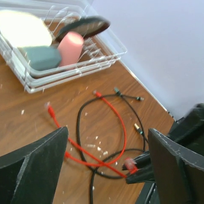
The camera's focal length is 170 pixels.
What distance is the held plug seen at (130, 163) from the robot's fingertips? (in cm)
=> Around 8.7 cm, I'd say.
